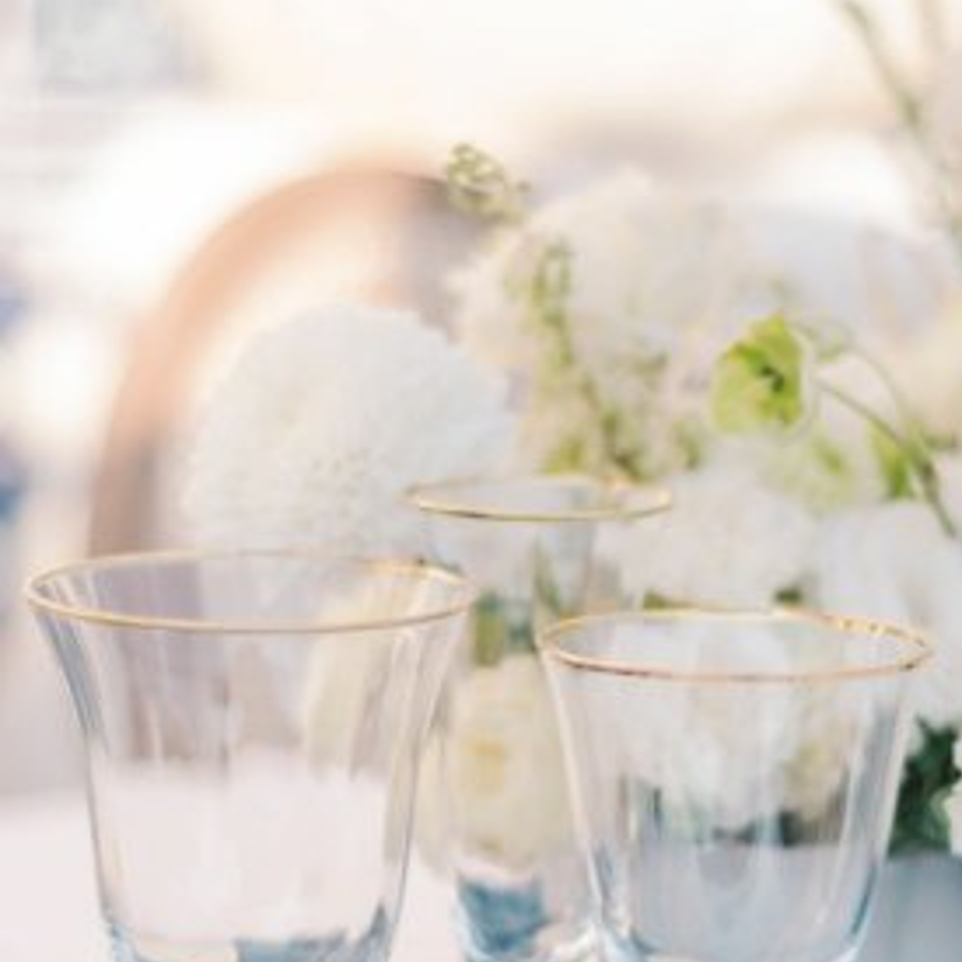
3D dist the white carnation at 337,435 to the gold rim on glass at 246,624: 10.0 cm
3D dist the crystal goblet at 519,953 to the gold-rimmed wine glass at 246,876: 12.5 cm
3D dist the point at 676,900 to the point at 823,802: 3.6 cm
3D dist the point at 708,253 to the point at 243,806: 24.1 cm
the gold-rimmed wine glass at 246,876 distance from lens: 88.0 cm
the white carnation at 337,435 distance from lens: 97.4 cm
